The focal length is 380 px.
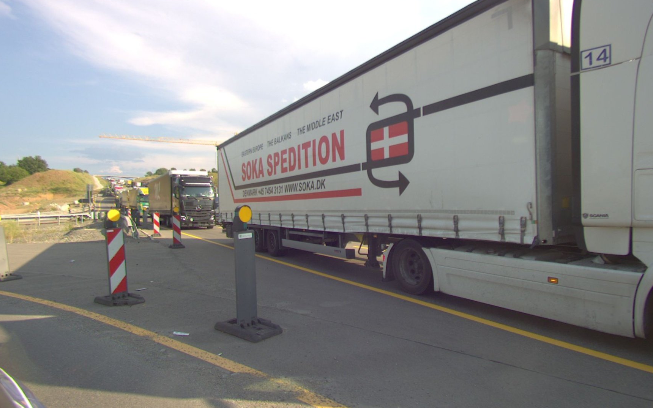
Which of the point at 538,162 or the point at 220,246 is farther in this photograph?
the point at 220,246

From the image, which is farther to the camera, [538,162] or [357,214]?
[357,214]

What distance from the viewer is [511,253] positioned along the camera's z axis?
4799mm

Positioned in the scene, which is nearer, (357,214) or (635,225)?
(635,225)

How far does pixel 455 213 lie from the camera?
5.30 m

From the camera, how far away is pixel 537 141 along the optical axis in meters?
4.51

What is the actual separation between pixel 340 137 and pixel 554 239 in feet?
14.0

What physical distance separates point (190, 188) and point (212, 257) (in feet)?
48.9

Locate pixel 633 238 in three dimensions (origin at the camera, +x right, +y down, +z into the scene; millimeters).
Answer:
(2992, 332, 3709)

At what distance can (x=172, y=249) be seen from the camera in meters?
13.7

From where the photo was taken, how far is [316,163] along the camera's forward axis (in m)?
8.54

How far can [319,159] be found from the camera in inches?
331

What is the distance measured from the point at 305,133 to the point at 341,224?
2.54 metres

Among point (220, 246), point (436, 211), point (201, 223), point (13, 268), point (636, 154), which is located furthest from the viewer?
point (201, 223)

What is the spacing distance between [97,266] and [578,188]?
443 inches

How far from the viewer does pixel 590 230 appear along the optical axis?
13.1 feet

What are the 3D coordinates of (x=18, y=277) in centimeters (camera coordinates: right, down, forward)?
(-752, 175, 917)

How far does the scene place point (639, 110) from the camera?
3.57 meters

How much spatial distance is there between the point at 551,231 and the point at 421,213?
5.80ft

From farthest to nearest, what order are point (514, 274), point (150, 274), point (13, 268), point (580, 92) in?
point (13, 268)
point (150, 274)
point (514, 274)
point (580, 92)

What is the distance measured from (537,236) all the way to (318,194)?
4.88m

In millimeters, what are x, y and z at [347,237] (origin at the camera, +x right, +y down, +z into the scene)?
(455, 725, 8492)

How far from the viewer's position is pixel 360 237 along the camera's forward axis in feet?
24.9
